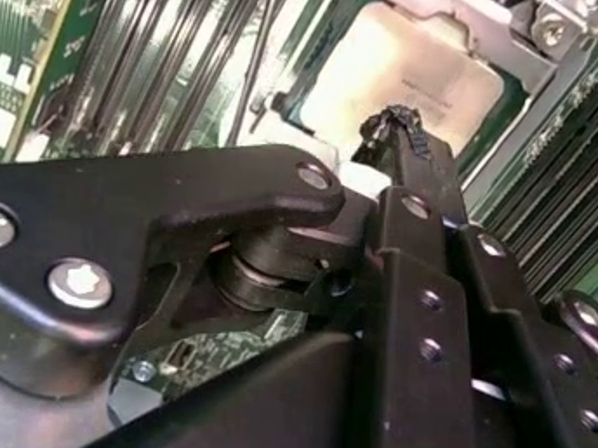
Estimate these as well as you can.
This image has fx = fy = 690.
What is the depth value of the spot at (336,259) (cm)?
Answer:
11.7 cm
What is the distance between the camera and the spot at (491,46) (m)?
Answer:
0.169 m
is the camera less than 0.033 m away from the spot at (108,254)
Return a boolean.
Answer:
false
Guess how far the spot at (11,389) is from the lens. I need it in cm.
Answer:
7.4 cm
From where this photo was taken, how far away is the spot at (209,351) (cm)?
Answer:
24.7 cm
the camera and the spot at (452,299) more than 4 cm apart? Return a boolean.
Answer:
true
